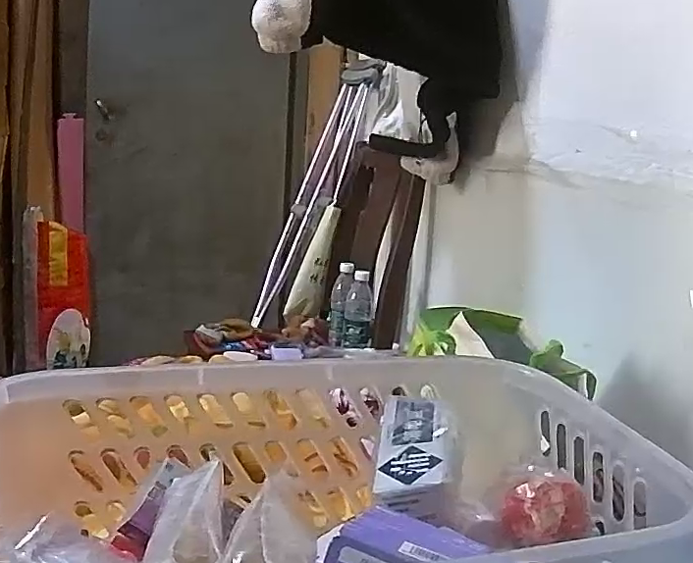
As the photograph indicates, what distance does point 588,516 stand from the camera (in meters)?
0.29

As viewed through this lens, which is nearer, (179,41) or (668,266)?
(668,266)

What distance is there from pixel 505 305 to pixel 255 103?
1611 mm

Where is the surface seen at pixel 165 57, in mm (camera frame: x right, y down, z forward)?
(-629, -830, 2520)

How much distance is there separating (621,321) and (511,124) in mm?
461

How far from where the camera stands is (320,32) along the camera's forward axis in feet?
4.03

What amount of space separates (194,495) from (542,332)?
1062 millimetres

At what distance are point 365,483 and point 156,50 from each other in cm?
243.2

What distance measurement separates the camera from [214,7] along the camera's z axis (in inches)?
99.85

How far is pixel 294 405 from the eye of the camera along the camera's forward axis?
359 mm

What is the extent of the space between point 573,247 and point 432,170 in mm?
406

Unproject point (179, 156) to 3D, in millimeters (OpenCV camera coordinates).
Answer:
(-598, -468, 2613)

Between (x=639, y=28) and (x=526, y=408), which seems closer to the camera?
(x=526, y=408)

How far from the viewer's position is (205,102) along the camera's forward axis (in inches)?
102.63

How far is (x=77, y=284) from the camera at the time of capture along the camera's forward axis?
2.44 meters

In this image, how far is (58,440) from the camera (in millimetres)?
325

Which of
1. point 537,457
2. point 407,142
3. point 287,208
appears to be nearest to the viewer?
point 537,457

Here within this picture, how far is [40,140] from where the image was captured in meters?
2.42

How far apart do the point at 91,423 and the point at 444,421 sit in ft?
0.55

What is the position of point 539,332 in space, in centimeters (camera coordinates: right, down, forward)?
(34.3, 8.4, 127.2)

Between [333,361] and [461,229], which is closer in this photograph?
[333,361]

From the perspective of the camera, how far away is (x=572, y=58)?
45.59 inches

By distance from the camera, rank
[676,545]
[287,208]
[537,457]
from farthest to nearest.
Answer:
[287,208]
[537,457]
[676,545]
